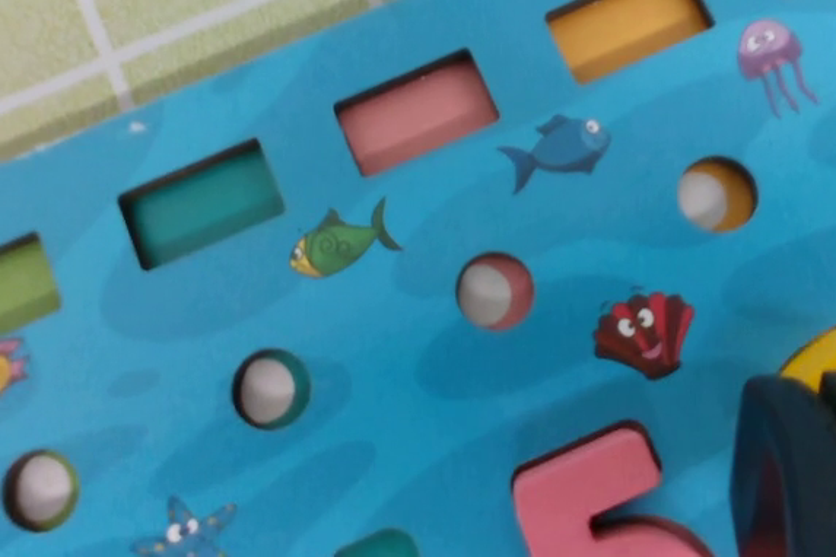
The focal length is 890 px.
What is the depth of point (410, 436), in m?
0.146
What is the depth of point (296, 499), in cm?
14.5
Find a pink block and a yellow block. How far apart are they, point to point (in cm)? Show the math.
Pink block: pixel (442, 105), depth ≈ 15.9 cm
Yellow block: pixel (652, 13), depth ≈ 16.1 cm
Offset in the image plane ≈ 4.1 cm
Depth offset = 16.1 − 15.9 = 0.2 cm
Total distance = √(offset in the image plane² + depth offset²) = √(4.1² + 0.2²) = 4.1 cm
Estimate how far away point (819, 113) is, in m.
0.152
